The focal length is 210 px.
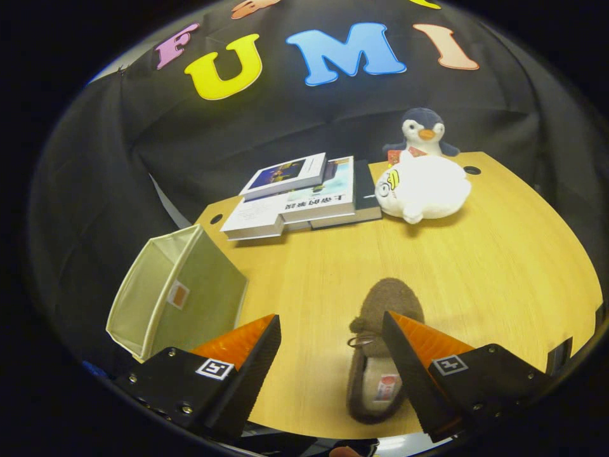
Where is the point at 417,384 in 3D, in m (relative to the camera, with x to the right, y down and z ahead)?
(0.048, 0.083, 0.058)

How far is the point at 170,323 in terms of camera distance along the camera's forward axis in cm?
20.7

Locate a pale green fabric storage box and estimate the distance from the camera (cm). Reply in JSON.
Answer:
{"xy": [180, 295], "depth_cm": 24.1}

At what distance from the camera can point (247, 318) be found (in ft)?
1.12

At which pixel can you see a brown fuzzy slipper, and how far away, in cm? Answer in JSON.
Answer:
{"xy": [377, 345], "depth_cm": 18.1}

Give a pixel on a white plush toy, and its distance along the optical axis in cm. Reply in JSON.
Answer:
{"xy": [424, 188], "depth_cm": 32.1}

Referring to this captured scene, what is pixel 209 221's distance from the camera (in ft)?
2.31

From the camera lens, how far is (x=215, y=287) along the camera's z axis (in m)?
0.31

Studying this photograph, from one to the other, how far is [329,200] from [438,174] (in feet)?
0.72

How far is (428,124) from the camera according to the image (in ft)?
1.09

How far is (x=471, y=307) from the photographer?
0.675ft

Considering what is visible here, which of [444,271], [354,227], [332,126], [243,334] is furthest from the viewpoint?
[332,126]

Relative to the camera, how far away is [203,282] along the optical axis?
29.4 cm

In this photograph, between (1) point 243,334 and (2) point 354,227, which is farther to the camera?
(2) point 354,227

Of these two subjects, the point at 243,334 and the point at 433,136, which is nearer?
the point at 243,334

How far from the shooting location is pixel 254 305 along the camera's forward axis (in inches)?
14.15

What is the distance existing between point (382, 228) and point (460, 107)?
0.62 metres

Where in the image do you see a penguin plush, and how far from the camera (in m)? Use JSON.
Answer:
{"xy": [424, 133], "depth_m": 0.348}

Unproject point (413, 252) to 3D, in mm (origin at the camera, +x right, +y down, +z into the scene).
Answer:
(188, 48, 323)

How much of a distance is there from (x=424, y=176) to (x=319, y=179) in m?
0.24

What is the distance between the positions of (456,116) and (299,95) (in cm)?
55.5

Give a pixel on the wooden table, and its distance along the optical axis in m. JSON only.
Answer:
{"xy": [490, 266], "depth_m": 0.233}
